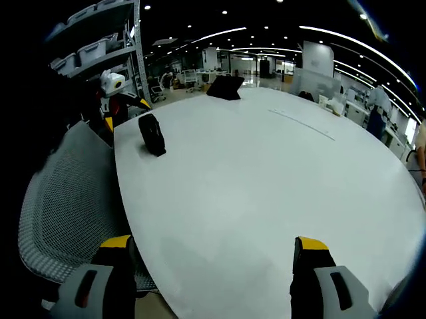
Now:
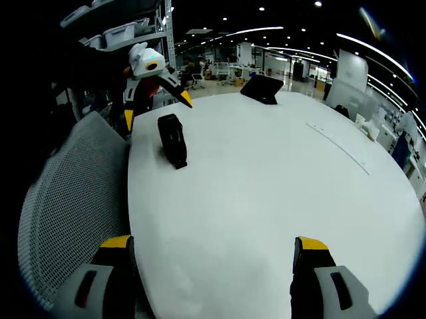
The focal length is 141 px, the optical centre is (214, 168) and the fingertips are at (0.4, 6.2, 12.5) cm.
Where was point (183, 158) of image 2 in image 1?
[162, 148]
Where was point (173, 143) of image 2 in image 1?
[153, 136]
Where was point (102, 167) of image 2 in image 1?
[93, 166]
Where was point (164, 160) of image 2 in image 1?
[146, 153]
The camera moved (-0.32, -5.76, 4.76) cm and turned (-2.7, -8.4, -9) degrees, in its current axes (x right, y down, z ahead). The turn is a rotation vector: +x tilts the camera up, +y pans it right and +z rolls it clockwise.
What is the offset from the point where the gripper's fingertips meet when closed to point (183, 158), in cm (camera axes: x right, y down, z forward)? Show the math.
Same point in image 1: (162, 148)
Lens distortion: too large to triangulate
Depth by eye ≈ 27.2 cm
Right of the camera = (x - centre x) * depth / focal length = (183 - 214) * 27.2 / 141 = -6.0 cm
Down from the camera = (y - centre y) * depth / focal length = (158 - 168) * 27.2 / 141 = -1.9 cm
From the fingertips = (right, down, depth) - fingertips = (-6.0, -1.9, 27.2) - (0.4, 6.2, 12.5) = (-6.4, -8.1, 14.7) cm
Is that point where the fingertips would close? no
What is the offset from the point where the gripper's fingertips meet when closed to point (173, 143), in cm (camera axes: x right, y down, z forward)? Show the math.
Same point in image 1: (153, 136)
Lens distortion: too large to triangulate
Depth by eye ≈ 25.6 cm
Right of the camera ≈ -7.7 cm
Down from the camera ≈ -4.8 cm
From the fingertips = (right, down, depth) - fingertips = (-7.7, -4.8, 25.6) - (0.4, 6.2, 12.5) = (-8.1, -11.0, 13.1) cm
Is that point where the fingertips would close? no
